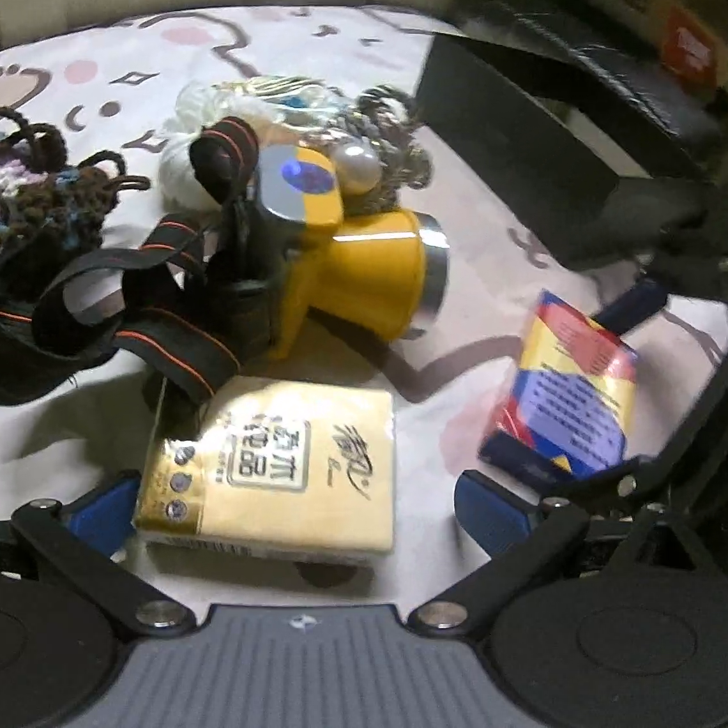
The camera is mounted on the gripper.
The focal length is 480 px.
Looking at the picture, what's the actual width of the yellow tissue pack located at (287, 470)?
roughly 7.2 cm

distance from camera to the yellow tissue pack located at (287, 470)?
roughly 13.2 cm

